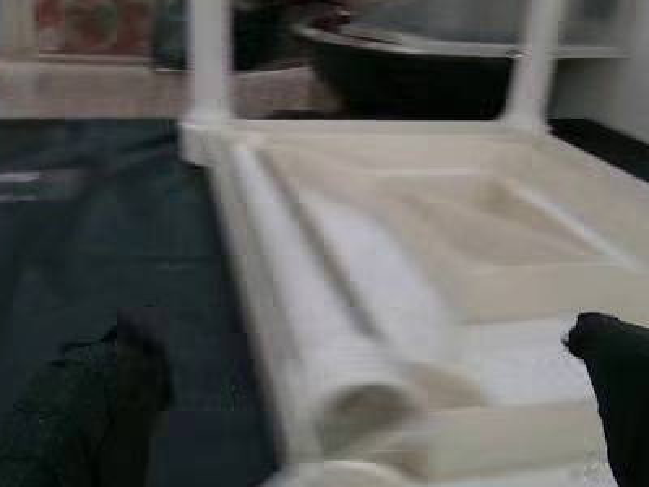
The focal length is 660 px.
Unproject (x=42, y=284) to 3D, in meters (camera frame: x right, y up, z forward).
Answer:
(-0.166, -0.025, 0.393)

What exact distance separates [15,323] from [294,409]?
18.5 centimetres

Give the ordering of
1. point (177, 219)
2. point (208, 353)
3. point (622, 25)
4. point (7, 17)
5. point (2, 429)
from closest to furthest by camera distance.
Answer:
point (2, 429) < point (208, 353) < point (177, 219) < point (622, 25) < point (7, 17)

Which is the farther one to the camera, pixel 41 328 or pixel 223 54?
pixel 223 54

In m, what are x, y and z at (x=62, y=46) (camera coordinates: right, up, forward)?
(-0.394, 0.296, 1.018)

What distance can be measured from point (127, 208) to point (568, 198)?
0.342 metres

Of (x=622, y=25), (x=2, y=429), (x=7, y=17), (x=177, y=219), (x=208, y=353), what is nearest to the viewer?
(x=2, y=429)

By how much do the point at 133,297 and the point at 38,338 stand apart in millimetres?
60

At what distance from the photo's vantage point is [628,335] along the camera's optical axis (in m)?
0.092

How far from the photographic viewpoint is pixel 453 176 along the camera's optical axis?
0.588 metres

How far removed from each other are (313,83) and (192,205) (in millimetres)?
459

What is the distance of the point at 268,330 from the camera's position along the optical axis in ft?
0.998

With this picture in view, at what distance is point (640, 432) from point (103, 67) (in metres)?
1.053

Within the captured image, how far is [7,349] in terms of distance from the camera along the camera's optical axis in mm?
331

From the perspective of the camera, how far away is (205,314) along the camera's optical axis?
0.372 metres

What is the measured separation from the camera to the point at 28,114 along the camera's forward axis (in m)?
1.003

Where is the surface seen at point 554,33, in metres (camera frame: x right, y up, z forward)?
(0.209, 0.190, 0.609)

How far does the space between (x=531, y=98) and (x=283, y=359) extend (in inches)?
17.62

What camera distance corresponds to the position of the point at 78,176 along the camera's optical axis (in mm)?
560

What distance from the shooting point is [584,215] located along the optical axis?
497 millimetres

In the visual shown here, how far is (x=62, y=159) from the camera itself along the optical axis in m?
0.597

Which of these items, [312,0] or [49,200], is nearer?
[49,200]

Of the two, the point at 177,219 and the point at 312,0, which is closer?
the point at 177,219
